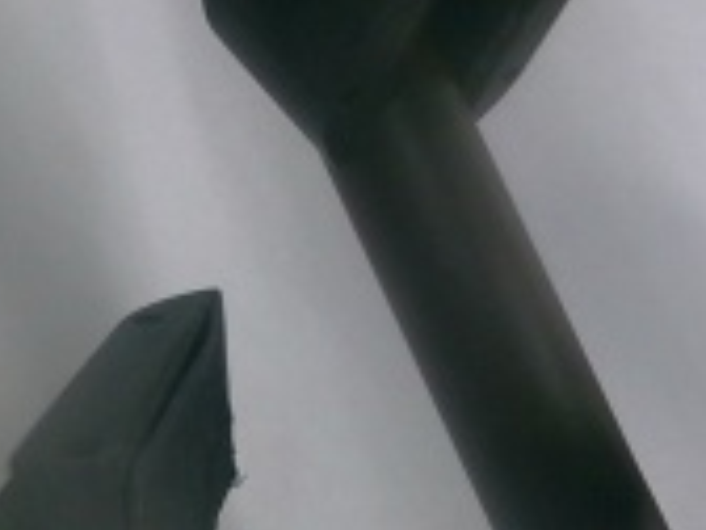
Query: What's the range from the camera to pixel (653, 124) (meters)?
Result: Close to 0.297 m.
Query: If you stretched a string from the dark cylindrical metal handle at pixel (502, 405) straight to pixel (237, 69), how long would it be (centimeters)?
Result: Roughly 14.2 cm in a straight line.
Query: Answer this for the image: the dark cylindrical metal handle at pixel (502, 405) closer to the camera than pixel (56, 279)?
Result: Yes.
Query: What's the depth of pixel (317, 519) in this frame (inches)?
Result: Somewhere near 6.8 in.
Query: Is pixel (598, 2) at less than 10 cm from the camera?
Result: No.
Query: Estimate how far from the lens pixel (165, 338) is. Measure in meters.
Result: Its depth is about 0.085 m.
